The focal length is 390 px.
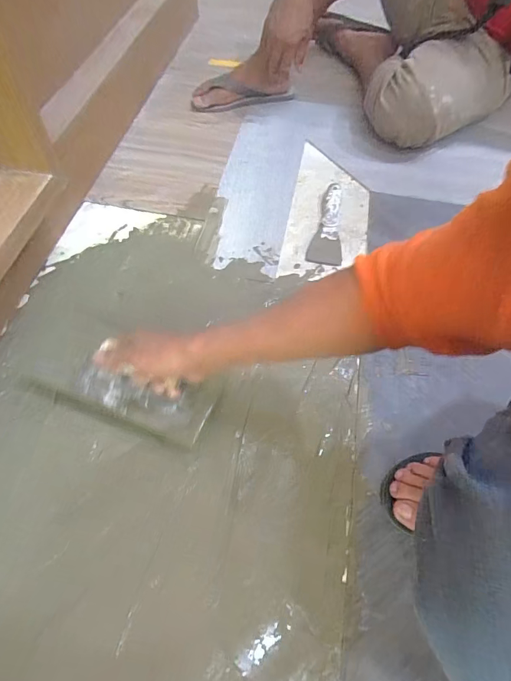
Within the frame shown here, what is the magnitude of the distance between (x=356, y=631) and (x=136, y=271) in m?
0.603

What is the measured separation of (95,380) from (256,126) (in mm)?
706

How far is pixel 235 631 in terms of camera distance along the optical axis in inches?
16.44

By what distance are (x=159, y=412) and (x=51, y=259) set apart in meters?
0.376

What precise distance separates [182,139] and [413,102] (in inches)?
19.51

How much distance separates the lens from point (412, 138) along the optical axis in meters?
0.832

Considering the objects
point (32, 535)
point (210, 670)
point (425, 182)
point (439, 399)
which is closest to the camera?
point (210, 670)

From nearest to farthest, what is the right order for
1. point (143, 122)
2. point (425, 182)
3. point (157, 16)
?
point (425, 182)
point (143, 122)
point (157, 16)

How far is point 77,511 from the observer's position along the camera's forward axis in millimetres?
475

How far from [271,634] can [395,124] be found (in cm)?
90.2

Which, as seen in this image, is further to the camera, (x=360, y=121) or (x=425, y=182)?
(x=360, y=121)

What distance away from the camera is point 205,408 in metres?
0.520

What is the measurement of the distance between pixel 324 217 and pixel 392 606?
604 millimetres

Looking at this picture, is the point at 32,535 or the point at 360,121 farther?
the point at 360,121

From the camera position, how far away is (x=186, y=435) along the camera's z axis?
51.1cm

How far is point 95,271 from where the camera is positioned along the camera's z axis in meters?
0.685

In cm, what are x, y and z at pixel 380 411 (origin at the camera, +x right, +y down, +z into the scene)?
(17.6, 9.9, 54.9)

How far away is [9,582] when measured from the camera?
1.430 feet

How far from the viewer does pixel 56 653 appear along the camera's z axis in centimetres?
41.2

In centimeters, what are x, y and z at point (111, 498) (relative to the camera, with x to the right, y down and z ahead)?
(-18.0, 19.7, 48.5)

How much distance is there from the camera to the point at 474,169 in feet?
2.777

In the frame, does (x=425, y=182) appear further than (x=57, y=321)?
Yes

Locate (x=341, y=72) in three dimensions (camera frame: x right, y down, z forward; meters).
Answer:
(0.237, -0.733, 1.067)
